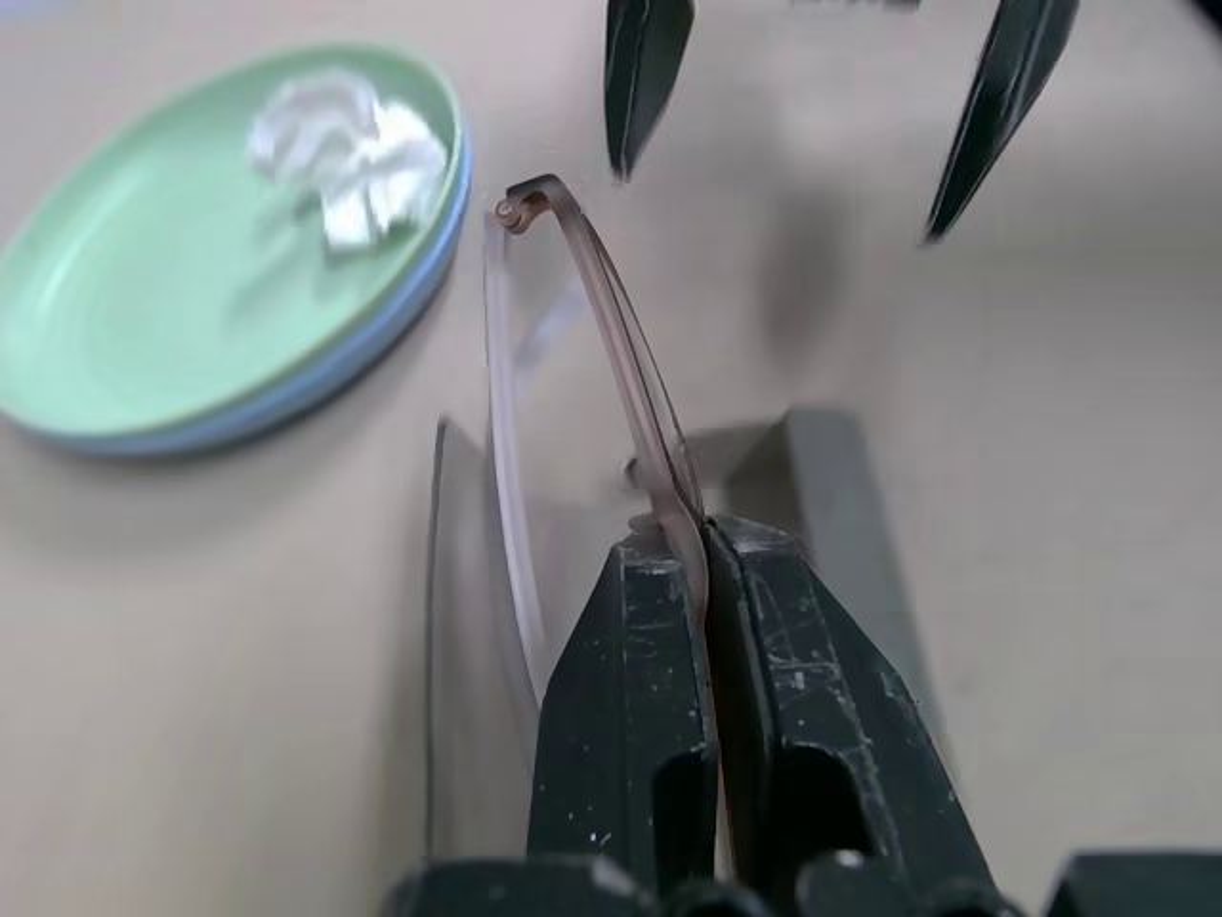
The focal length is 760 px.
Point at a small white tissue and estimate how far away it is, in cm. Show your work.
Position in the image: (358, 148)
Opposite edges: (314, 190), (405, 105)
Span in pixels = √((405 − 314)² + (190 − 105)²) = 125 px
Actual span ≈ 4.8 cm
Distance = focal length × actual span / span in pixels = 760 × 4.8 / 125 = 29.2 cm
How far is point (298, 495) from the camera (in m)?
0.23
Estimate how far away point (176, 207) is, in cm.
30.8
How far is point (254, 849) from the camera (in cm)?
18.6
